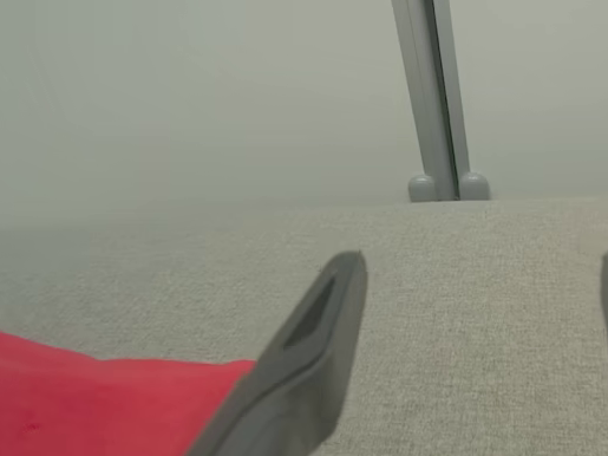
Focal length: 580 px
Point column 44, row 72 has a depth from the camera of 92.8 cm.
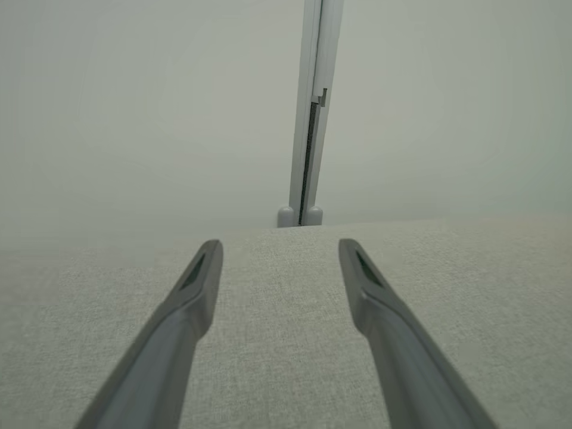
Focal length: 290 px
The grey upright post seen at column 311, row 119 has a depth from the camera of 64.3 cm.
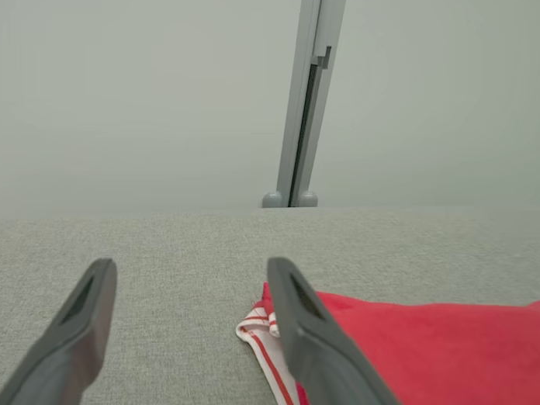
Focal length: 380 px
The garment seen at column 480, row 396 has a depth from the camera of 18.5 cm.
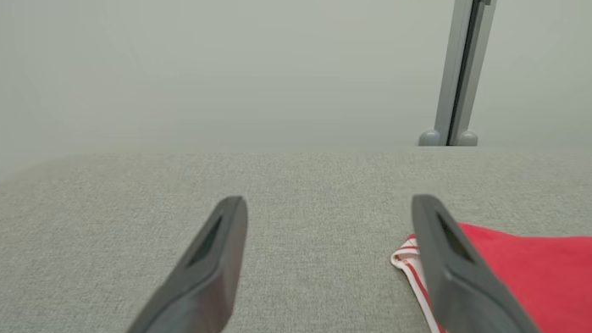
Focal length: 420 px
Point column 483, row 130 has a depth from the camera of 77.6 cm.
